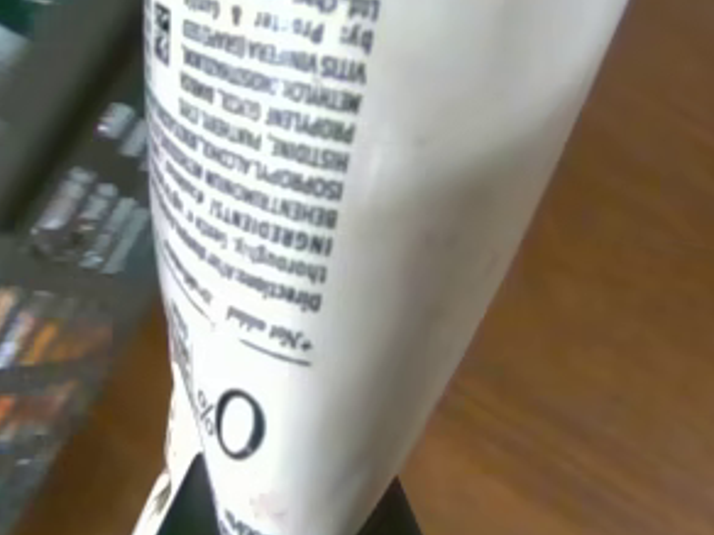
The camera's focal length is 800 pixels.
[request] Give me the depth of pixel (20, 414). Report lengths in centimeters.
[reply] roughly 26.6 centimetres
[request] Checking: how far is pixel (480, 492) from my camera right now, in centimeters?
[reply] roughly 39.8 centimetres
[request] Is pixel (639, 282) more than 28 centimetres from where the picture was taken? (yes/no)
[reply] yes
